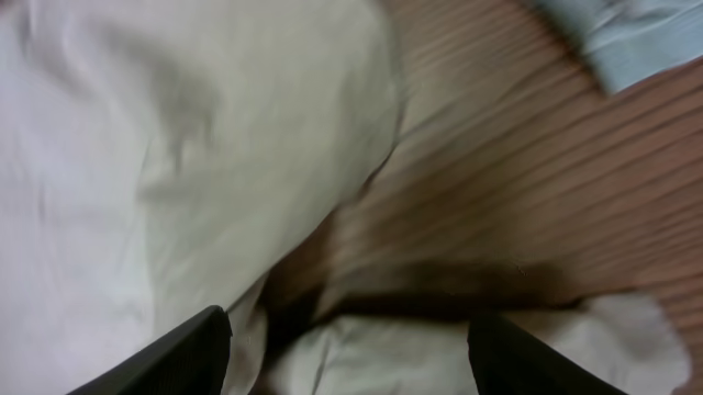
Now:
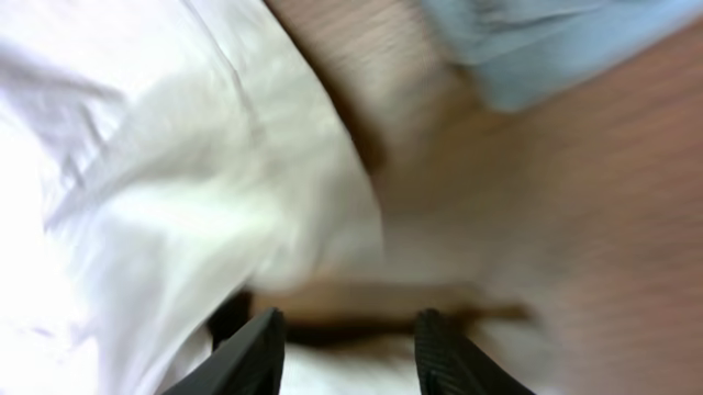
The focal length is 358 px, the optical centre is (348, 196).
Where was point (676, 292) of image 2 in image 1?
out of view
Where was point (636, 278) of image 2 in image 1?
out of view
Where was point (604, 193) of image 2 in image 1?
out of view
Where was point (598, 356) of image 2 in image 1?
out of view
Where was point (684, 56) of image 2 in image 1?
out of view
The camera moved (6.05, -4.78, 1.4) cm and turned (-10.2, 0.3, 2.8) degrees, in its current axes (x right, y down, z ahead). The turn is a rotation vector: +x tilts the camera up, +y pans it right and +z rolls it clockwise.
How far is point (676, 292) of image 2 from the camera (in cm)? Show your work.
Same point in image 1: out of view, so can't triangulate
Depth by eye ≈ 15.5 cm
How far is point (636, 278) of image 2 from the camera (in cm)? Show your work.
Same point in image 1: out of view, so can't triangulate
Depth by eye ≈ 15.7 cm
